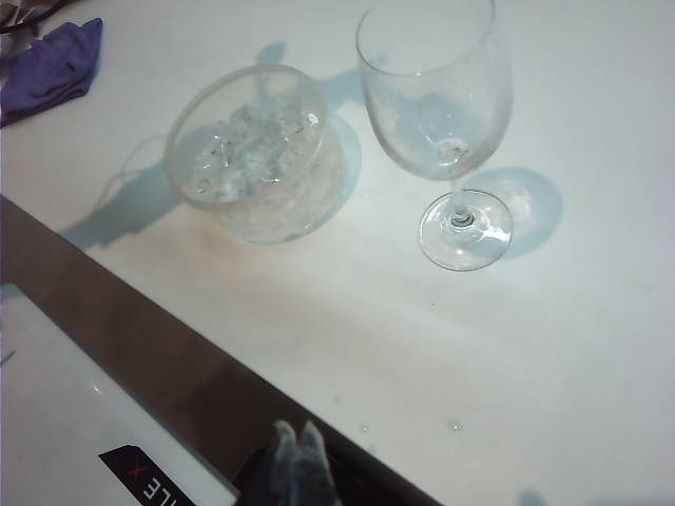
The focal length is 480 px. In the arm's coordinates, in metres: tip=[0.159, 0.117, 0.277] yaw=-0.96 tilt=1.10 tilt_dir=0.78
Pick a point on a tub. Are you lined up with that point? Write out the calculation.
Tub: at (258, 153)
Going straight down, the gripper lands at: (450, 504)
Offset right in the picture ≈ -0.147 m
Offset up in the picture ≈ 0.287 m
Picture right, in the arm's axes = (cos(yaw), sin(yaw)) = (cos(-0.96), sin(-0.96)) = (0.574, -0.819)
Picture up, in the arm's axes = (-sin(yaw), cos(yaw)) = (0.819, 0.574)
Move = offset right × picture right + offset up × picture up = -0.147 × (0.574, -0.819) + 0.287 × (0.819, 0.574) = (0.151, 0.285) m
New position = tip + move = (0.159, 0.117) + (0.151, 0.285) = (0.310, 0.402) m
Distance to move = √(0.151² + 0.285²) = 0.323 m
Lined up (within 0.02 m)? 0.323 ≥ 0.02, so no
